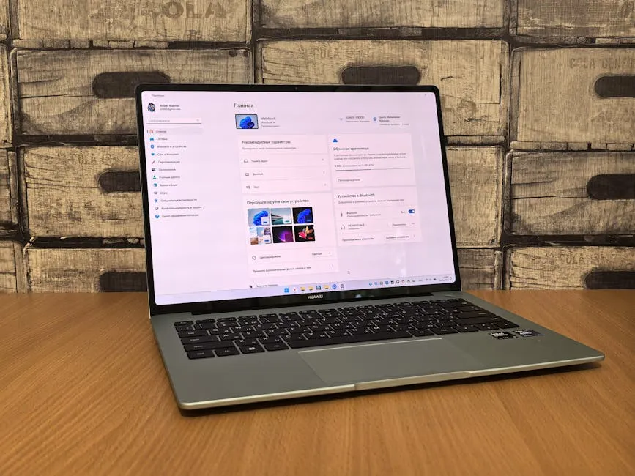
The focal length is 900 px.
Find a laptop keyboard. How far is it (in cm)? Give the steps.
Position in the image: (332, 328)
Opposite edges: (180, 337), (517, 325)
Size in the image = sqrt((517 - 180)**2 + (337 - 325)**2) = 337 px
True size ~ 26.1 cm
Depth = focal length * true size / size in the image = 900 * 26.1 / 337 = 69.7 cm
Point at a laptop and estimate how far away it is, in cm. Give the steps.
Position in the image: (312, 245)
Opposite edges: (140, 150), (601, 359)
Size in the image = sqrt((601 - 140)**2 + (359 - 150)**2) = 506 px
True size ~ 43.2 cm
Depth = focal length * true size / size in the image = 900 * 43.2 / 506 = 76.8 cm
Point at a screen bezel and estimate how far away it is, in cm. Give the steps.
Position in the image: (285, 299)
Opposite edges: (142, 195), (452, 226)
Size in the image = sqrt((452 - 142)**2 + (226 - 195)**2) = 312 px
True size ~ 26.5 cm
Depth = focal length * true size / size in the image = 900 * 26.5 / 312 = 76.4 cm
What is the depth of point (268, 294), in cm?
76.5
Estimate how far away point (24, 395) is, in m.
0.598
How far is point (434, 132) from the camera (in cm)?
82.9
